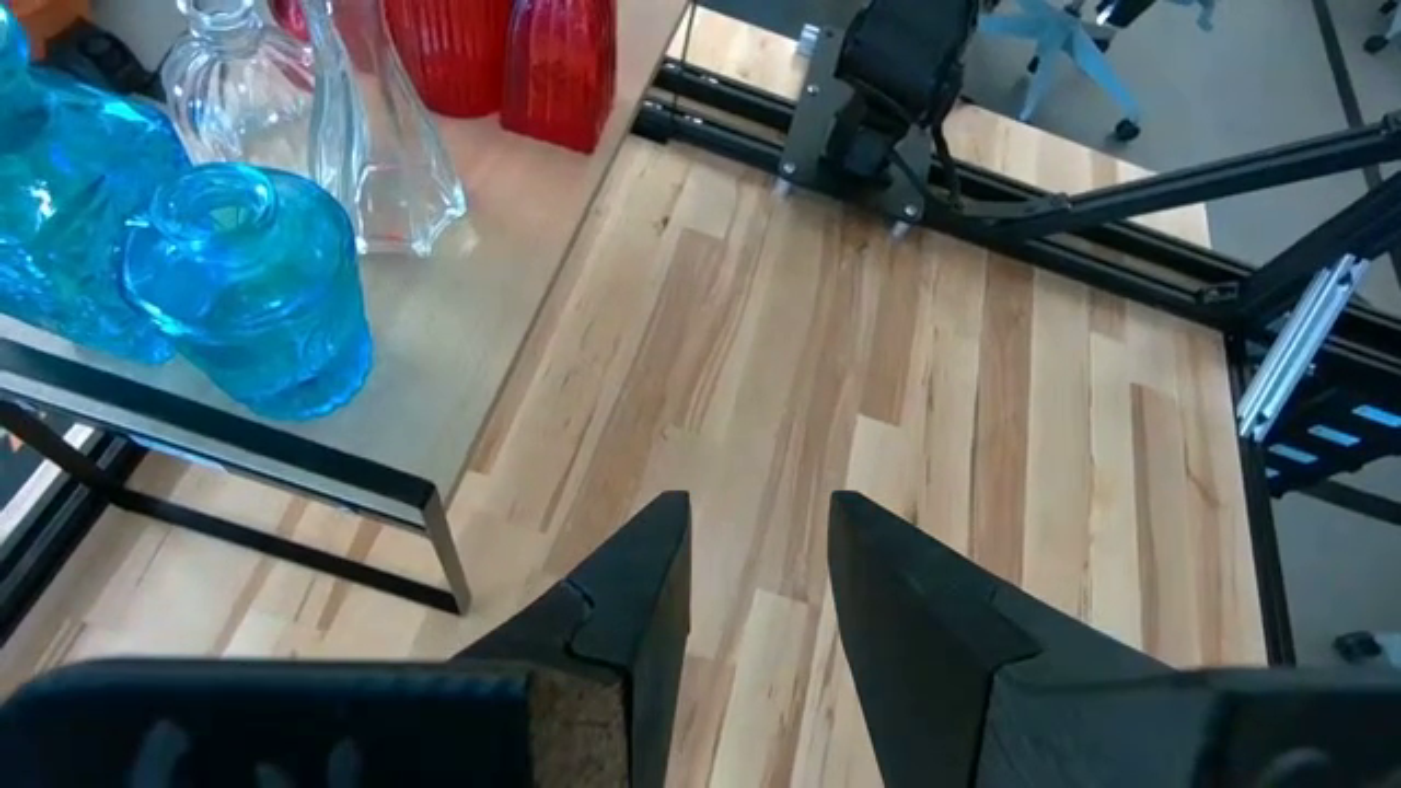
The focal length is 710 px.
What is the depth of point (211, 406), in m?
0.245
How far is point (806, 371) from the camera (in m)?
0.521
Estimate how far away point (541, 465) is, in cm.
44.8
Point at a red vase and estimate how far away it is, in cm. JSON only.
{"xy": [561, 53], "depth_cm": 33.8}
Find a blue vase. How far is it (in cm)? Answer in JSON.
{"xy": [241, 272], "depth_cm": 22.0}
